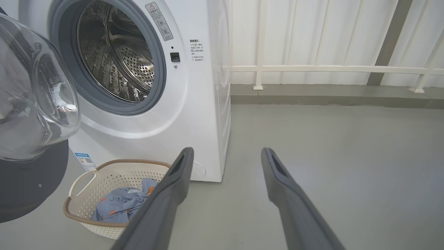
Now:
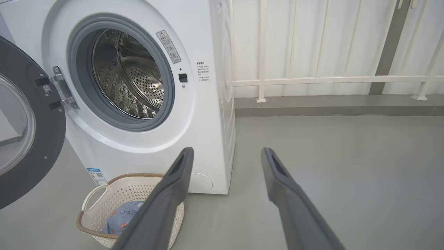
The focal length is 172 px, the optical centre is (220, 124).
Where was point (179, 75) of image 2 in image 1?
[171, 54]
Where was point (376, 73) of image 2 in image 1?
[375, 63]
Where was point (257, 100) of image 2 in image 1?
[254, 87]
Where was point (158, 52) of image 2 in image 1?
[147, 28]
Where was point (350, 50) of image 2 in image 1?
[351, 38]
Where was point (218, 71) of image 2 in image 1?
[213, 51]
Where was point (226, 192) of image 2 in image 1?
[219, 180]
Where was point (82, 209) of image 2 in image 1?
[69, 195]
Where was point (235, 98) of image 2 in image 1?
[231, 85]
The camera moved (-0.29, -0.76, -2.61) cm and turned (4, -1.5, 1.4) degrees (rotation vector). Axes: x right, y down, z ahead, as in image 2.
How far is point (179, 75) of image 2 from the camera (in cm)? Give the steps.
Same point in image 1: (171, 54)
Lens distortion: small
With the camera's turn undone = (171, 54) rotated by (-4, 1.5, -1.4) degrees = (175, 69)
Disparity in y = 69 - 75 = -6 px, too small to triangulate
Estimated depth: about 45.4 cm
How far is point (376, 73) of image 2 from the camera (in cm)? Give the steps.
Same point in image 1: (375, 63)
Lens distortion: too large to triangulate
Estimated depth: about 110.7 cm
